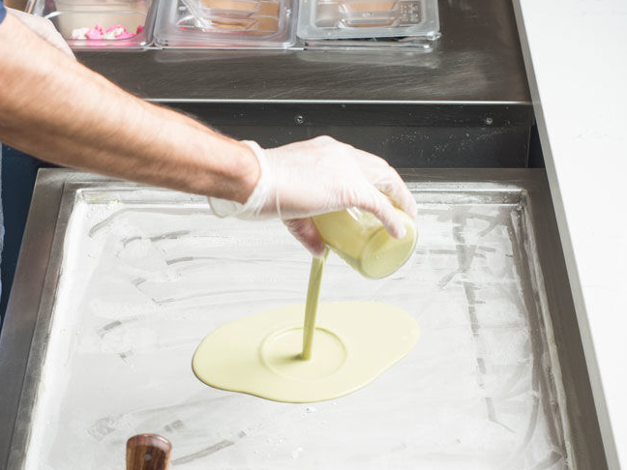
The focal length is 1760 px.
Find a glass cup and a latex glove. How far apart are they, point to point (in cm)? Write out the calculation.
Glass cup: at (366, 241), depth: about 165.3 cm
Latex glove: at (321, 188), depth: about 159.1 cm
Difference across the image: about 6.3 cm
Depth difference = 165.3 - 159.1 = 6.2 cm
Total distance = sqrt(difference across the image^2 + depth difference^2) = sqrt(6.3^2 + 6.2^2) = 8.8 cm
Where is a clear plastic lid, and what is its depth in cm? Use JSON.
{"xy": [369, 11], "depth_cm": 221.8}
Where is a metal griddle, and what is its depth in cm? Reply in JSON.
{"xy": [301, 452], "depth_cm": 164.5}
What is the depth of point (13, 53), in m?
1.38
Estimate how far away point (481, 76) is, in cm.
205.9
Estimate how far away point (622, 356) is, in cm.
162.3
